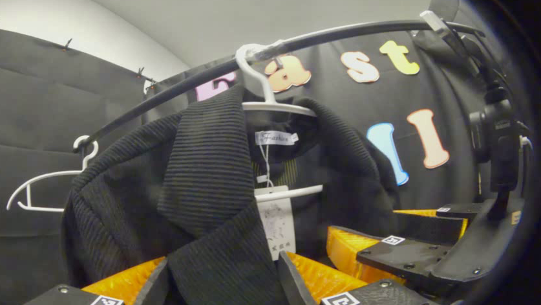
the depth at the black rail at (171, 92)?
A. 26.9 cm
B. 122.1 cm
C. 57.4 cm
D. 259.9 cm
A
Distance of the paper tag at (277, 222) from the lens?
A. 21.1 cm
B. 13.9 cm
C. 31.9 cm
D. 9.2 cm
A
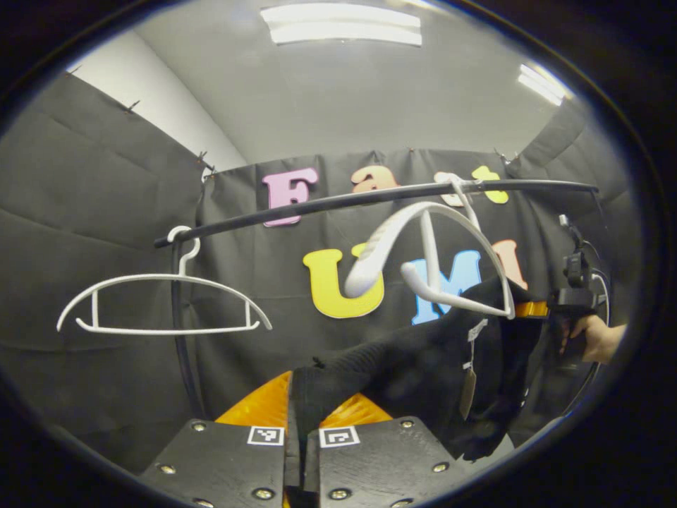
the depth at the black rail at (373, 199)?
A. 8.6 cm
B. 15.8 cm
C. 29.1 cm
C
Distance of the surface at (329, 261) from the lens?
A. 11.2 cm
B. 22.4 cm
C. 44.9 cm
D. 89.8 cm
D
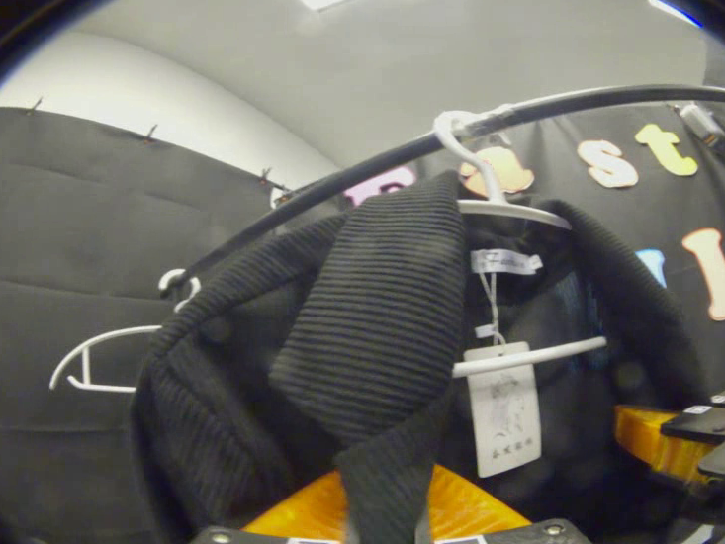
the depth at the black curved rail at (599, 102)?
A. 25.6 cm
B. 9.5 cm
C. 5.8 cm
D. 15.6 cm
D
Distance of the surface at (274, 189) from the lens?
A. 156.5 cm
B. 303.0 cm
A
